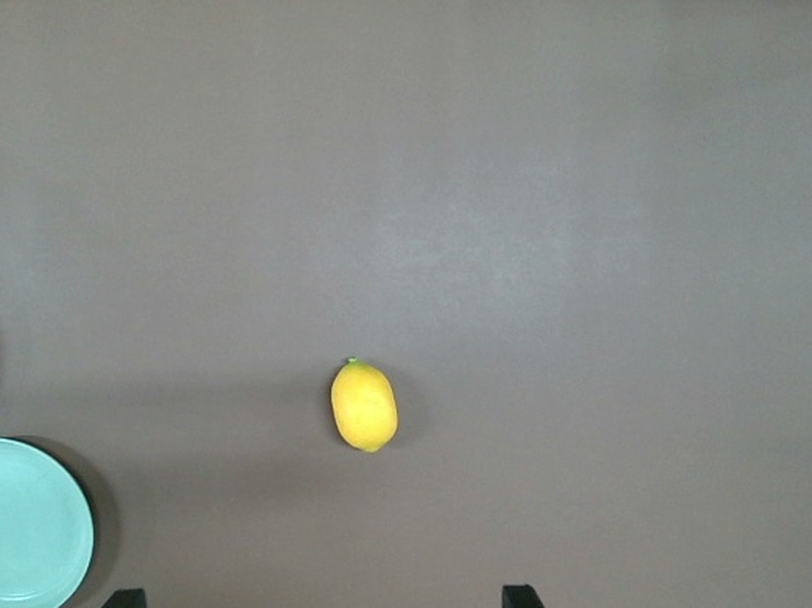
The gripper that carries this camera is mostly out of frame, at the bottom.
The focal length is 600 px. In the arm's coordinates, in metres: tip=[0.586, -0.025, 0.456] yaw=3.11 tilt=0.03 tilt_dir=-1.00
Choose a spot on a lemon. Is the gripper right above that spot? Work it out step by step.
Lemon: pixel (364, 405)
Where the gripper would land: (358, 401)
Offset right in the picture ≈ 0.005 m
Offset up in the picture ≈ -0.004 m
Picture right, in the arm's axes = (cos(yaw), sin(yaw)) = (cos(3.11), sin(3.11)) = (-1.000, 0.032)
Picture up, in the arm's axes = (-sin(yaw), cos(yaw)) = (-0.032, -1.000)
Move = offset right × picture right + offset up × picture up = 0.005 × (-1.000, 0.032) + (-0.004) × (-0.032, -1.000) = (-0.005, 0.004) m
Goal = tip + move = (0.586, -0.025) + (-0.005, 0.004) = (0.581, -0.021) m
Length of the move = √((-0.005)² + 0.004²) = 0.006 m
Lined up (within 0.02 m)? 0.006 < 0.02, so yes
